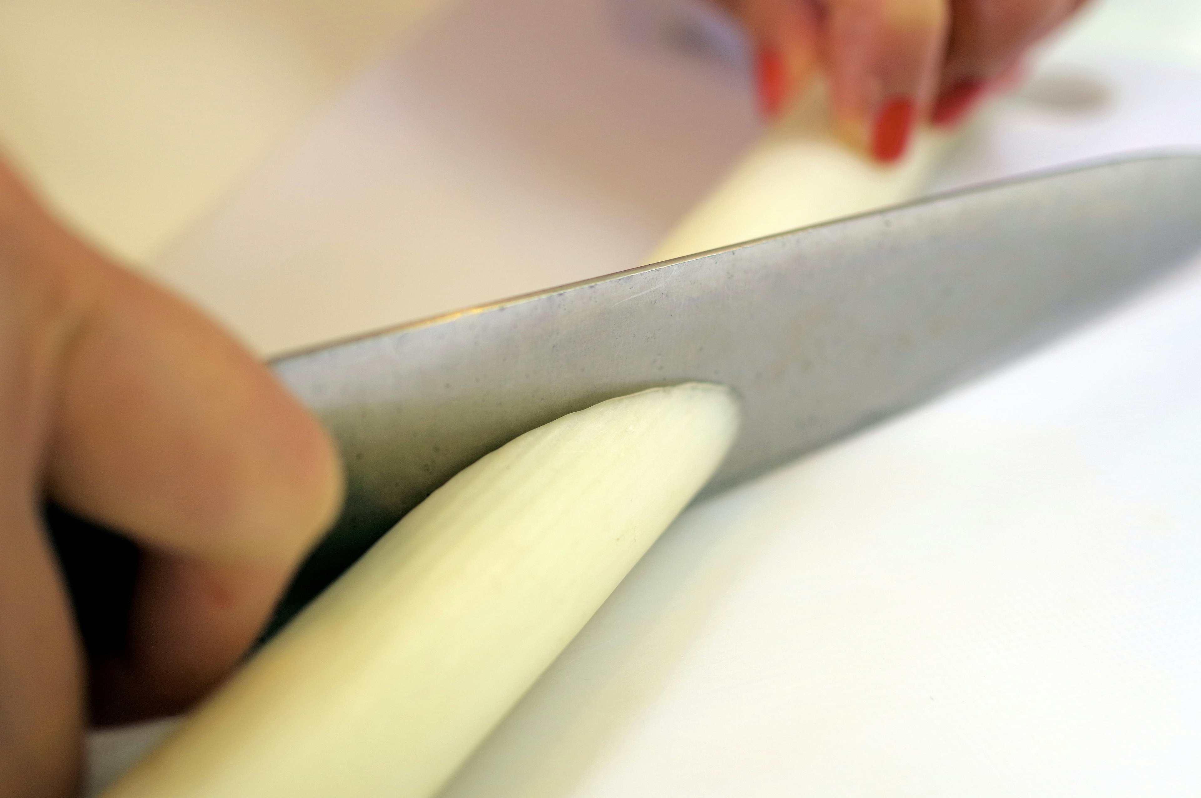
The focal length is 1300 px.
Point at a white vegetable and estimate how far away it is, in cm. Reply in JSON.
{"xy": [446, 614], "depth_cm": 16.3}
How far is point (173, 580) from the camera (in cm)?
14.5
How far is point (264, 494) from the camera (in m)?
0.132
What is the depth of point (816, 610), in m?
0.198
